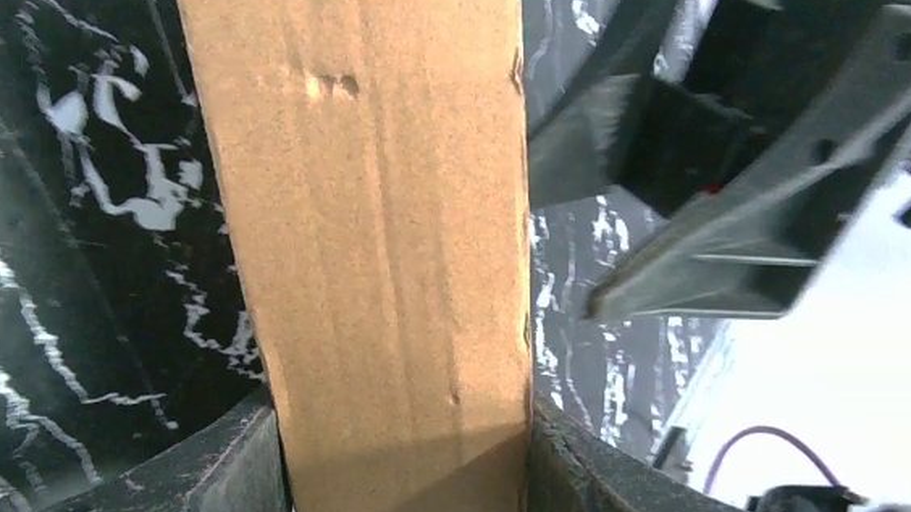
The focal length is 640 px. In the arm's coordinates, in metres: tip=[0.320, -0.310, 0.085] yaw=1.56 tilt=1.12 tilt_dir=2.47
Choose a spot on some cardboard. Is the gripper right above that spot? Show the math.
Cardboard: pixel (356, 47)
Spot straight below the gripper: (234, 368)
Gap right in the image ≈ -0.041 m, ignoring height (the point only appears right of the landing spot because of the viewpoint)
Gap up in the image ≈ 0.065 m
Image right, in the arm's axes = (cos(yaw), sin(yaw)) = (cos(1.56), sin(1.56)) = (0.011, 1.000)
Image up, in the arm's axes = (-sin(yaw), cos(yaw)) = (-1.000, 0.011)
Move = gap right * image right + gap up * image up = -0.041 * (0.011, 1.000) + 0.065 * (-1.000, 0.011) = (-0.065, -0.040) m
Goal = tip + move = (0.320, -0.310) + (-0.065, -0.040) = (0.255, -0.350) m
Length of the move = sqrt((-0.065)^2 + (-0.040)^2) = 0.076 m
Lined up (within 0.02 m)? 0.076 >= 0.02, so no
